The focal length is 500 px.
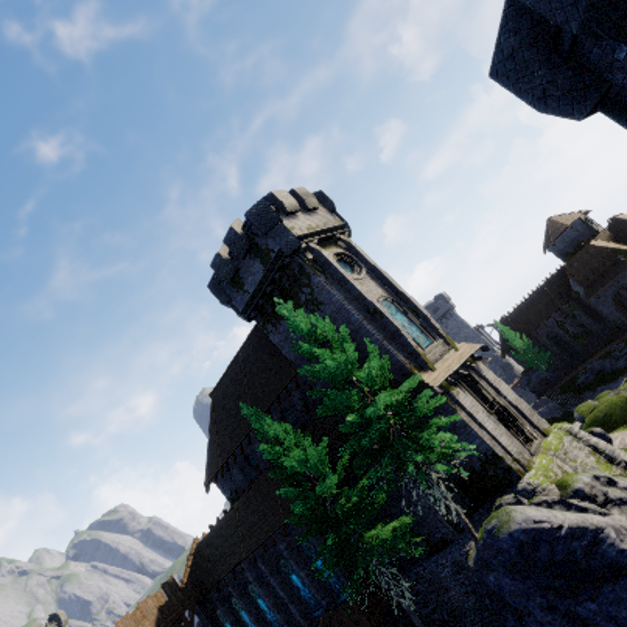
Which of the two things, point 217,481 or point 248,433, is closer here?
point 248,433

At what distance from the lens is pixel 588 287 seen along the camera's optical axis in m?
57.3

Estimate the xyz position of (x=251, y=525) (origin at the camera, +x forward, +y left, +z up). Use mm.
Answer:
(33937, 4454, -14355)

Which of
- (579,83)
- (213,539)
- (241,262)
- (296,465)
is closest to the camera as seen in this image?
(579,83)

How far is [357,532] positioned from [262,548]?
1111cm

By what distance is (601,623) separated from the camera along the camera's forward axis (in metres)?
19.5

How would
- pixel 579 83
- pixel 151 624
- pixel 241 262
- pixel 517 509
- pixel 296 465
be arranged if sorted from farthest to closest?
pixel 151 624
pixel 241 262
pixel 296 465
pixel 517 509
pixel 579 83

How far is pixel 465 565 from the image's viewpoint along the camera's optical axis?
935 inches

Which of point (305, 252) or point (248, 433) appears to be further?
point (248, 433)

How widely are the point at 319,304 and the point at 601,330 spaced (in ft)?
146

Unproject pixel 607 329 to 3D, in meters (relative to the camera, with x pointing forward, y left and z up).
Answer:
(60.25, -32.23, -1.60)

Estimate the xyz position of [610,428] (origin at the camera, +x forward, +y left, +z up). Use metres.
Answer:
(39.02, -20.99, -8.20)

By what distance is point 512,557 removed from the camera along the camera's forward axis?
793 inches

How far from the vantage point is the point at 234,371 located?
3866cm

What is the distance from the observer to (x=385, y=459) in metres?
20.5

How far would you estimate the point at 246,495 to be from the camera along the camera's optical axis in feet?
115

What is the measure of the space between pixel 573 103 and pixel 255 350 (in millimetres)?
29289

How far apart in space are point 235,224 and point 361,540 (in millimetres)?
18663

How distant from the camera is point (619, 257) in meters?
55.2

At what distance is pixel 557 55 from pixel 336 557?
2134 centimetres

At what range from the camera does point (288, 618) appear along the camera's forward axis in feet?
110

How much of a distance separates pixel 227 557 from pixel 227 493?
15.4ft

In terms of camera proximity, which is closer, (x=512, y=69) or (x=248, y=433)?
(x=512, y=69)
